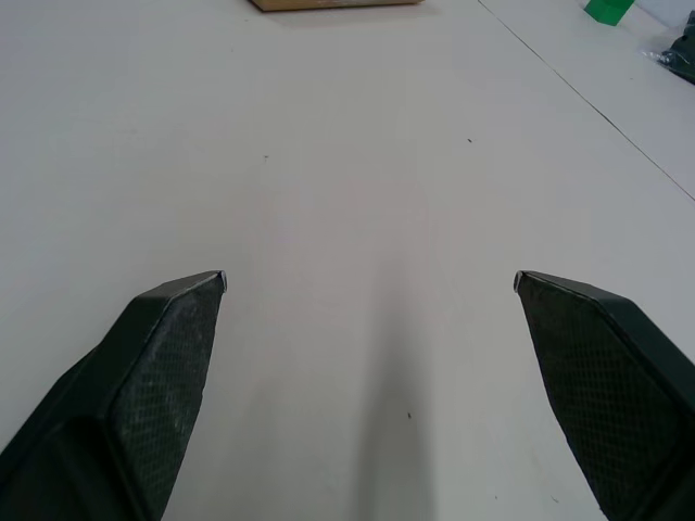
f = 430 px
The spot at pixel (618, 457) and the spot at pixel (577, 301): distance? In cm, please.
2.6 centimeters

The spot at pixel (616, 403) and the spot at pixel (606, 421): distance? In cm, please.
0.4 centimeters

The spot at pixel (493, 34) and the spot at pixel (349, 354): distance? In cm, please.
34.3 centimeters

